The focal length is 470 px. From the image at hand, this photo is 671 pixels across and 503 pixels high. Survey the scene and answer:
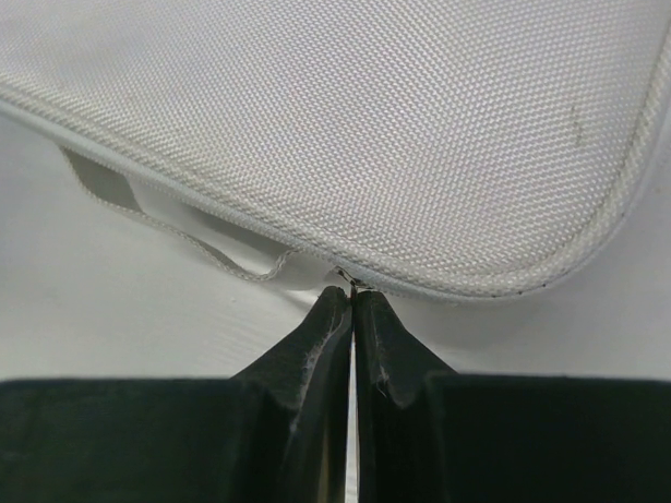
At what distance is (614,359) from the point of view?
175mm

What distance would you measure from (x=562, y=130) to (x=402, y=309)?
10.4cm

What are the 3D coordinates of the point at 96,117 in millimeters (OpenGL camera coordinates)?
(-72, 41, -145)

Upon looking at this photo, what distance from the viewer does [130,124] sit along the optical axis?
142 mm

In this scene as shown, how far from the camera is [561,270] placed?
0.110 metres

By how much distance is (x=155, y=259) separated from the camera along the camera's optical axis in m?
0.233

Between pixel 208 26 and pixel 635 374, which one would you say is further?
pixel 635 374

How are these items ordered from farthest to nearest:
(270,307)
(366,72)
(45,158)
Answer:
(45,158), (270,307), (366,72)

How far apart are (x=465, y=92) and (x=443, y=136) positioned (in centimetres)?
1.4

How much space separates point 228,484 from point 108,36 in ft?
0.533

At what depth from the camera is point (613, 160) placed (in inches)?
4.40

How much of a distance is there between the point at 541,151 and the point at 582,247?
0.026 m

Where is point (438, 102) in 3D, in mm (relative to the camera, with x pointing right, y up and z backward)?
(28, 40, -125)

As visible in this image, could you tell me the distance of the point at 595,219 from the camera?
0.110 meters

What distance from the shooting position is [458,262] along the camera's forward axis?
4.49 inches

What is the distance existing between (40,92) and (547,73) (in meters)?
0.153

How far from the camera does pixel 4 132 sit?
0.898ft

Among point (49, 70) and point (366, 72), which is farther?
point (49, 70)

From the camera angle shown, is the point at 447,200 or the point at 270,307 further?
the point at 270,307

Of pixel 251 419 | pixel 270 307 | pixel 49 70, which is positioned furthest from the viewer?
pixel 270 307

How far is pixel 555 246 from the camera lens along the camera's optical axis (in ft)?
0.363

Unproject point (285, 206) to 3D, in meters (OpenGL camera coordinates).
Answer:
(-0.013, 0.012, -0.126)

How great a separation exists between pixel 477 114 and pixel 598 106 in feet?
0.099
